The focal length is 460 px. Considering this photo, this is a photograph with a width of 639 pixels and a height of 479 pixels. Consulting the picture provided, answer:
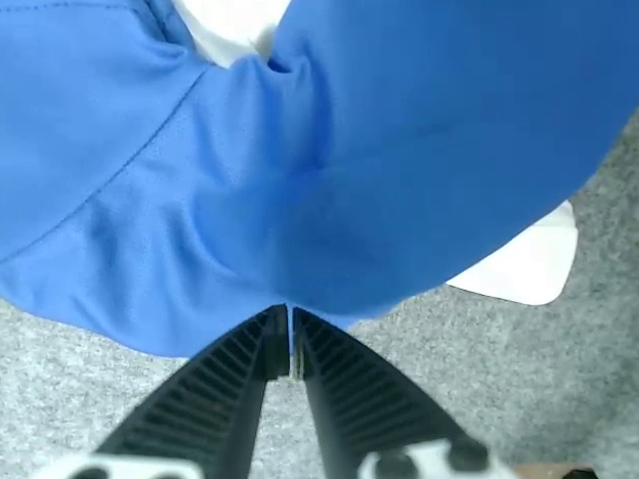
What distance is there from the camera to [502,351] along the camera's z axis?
0.729 ft

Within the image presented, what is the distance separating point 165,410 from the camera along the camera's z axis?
0.302ft

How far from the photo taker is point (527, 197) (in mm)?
133

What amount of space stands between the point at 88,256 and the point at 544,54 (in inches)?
5.76

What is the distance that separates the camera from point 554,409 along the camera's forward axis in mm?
235

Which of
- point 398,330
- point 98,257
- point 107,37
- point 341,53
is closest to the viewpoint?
point 341,53

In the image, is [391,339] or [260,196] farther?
[391,339]

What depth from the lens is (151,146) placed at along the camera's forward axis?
14.1 centimetres

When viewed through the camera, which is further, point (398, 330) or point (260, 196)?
point (398, 330)

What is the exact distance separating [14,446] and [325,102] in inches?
10.06

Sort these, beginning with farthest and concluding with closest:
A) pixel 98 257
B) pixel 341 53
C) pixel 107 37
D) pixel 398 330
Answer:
pixel 398 330 → pixel 98 257 → pixel 107 37 → pixel 341 53

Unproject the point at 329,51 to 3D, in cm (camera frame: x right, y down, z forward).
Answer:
(0.2, -4.2, 10.4)

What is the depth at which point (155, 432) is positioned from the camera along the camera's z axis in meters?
0.087

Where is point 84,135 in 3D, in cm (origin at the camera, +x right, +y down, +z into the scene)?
(-7.0, -3.1, 13.8)

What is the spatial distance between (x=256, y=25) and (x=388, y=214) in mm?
72

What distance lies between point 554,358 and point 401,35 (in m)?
0.185

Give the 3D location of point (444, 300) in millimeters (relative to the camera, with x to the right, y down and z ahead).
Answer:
(58, 28, 214)

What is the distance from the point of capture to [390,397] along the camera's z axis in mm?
97

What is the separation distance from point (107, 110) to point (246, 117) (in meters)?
0.043

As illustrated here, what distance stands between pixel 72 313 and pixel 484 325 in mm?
174

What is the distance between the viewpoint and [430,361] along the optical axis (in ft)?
0.736

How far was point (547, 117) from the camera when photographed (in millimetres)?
124

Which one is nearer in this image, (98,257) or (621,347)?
(98,257)
